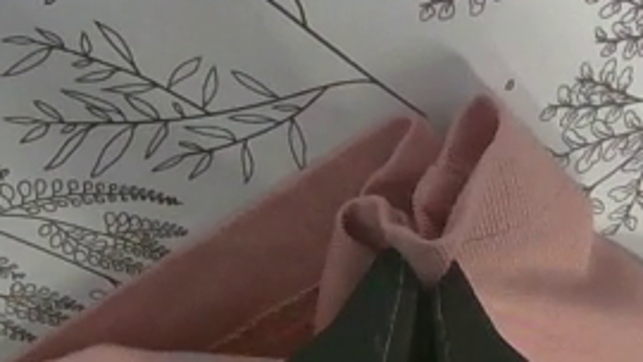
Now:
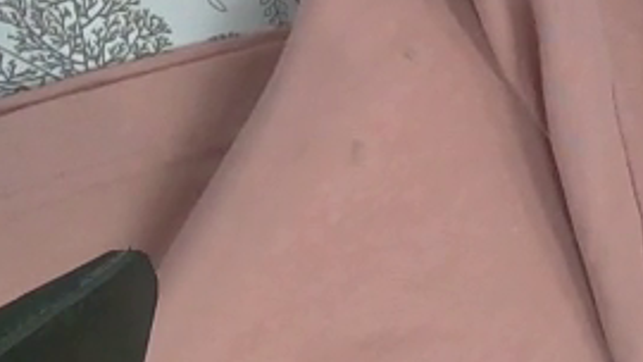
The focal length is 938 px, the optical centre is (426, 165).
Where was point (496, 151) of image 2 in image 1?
out of view
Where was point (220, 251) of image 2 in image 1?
out of view
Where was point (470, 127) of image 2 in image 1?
out of view
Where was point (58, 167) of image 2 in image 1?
out of view
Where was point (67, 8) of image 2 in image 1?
out of view
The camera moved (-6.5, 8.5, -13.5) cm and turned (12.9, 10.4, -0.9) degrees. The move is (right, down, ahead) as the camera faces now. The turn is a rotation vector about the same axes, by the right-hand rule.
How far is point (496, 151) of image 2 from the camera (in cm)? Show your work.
Match in image 1: out of view, so can't triangulate
Depth ≈ 29.0 cm
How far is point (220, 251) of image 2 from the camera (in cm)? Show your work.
Match in image 1: out of view, so can't triangulate
Depth ≈ 26.7 cm
